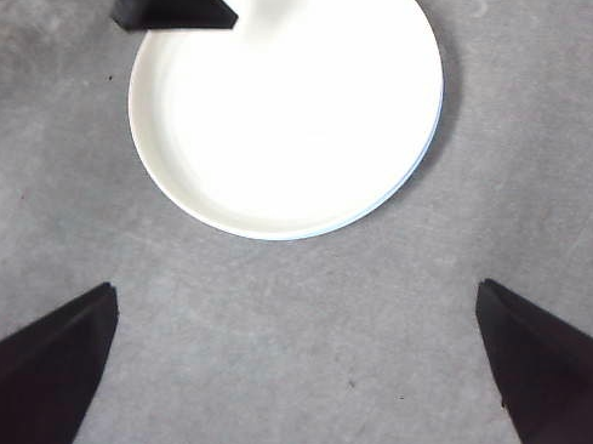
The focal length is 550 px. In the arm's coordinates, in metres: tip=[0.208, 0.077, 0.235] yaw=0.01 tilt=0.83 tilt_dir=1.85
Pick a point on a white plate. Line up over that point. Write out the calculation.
White plate: pixel (278, 126)
Going straight down, the gripper lands at: (398, 367)
Offset right in the image: about -0.068 m
Offset up in the image: about 0.154 m
Image right, in the arm's axes = (cos(yaw), sin(yaw)) = (cos(0.01), sin(0.01)) = (1.000, 0.010)
Image up, in the arm's axes = (-sin(yaw), cos(yaw)) = (-0.010, 1.000)
Move = offset right * image right + offset up * image up = -0.068 * (1.000, 0.010) + 0.154 * (-0.010, 1.000) = (-0.070, 0.153) m
New position = tip + move = (0.208, 0.077) + (-0.070, 0.153) = (0.138, 0.230) m
Distance to move = sqrt((-0.070)^2 + 0.153^2) = 0.168 m
Lined up to begin with (within 0.02 m)? 0.168 >= 0.02, so no
